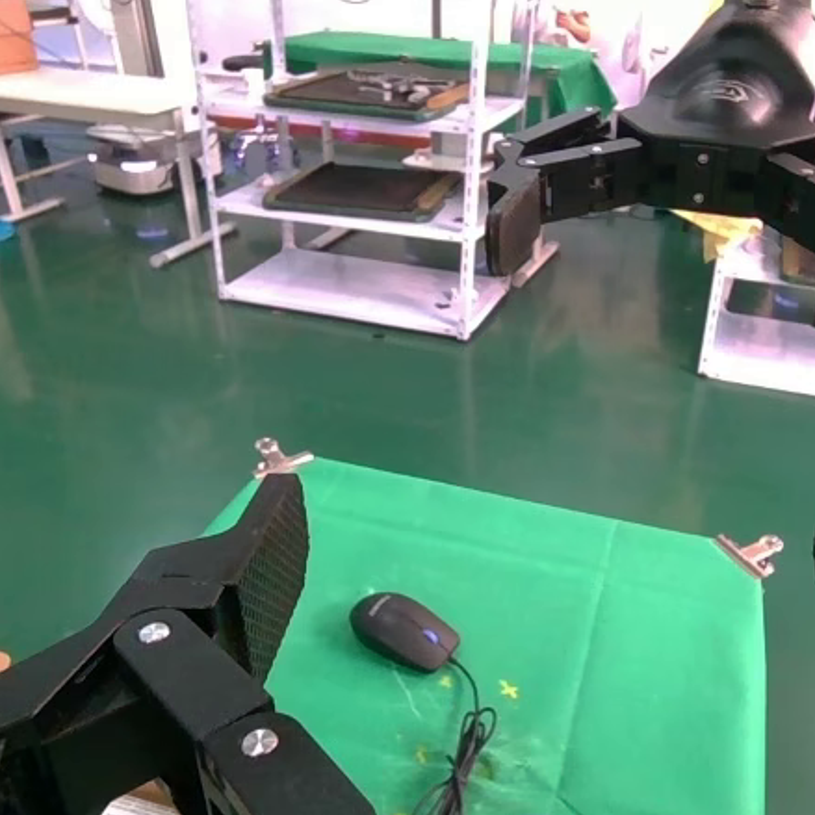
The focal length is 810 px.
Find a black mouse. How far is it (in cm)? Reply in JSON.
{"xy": [398, 628], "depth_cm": 70.6}
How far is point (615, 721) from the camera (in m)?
0.683
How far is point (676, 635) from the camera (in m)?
0.770
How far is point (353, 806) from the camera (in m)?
0.078
